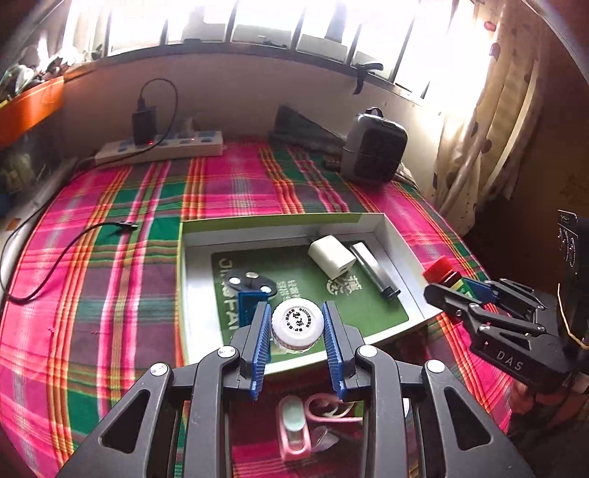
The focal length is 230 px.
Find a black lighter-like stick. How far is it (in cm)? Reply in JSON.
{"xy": [373, 270], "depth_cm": 23.9}
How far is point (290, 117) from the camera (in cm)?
44.0
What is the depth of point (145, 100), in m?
0.315
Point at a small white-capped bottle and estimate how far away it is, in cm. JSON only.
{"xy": [297, 320], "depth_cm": 11.0}
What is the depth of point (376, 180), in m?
0.401
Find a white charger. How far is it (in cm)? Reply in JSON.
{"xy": [331, 256], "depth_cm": 22.3}
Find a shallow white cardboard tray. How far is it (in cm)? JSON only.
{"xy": [390, 235], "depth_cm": 26.9}
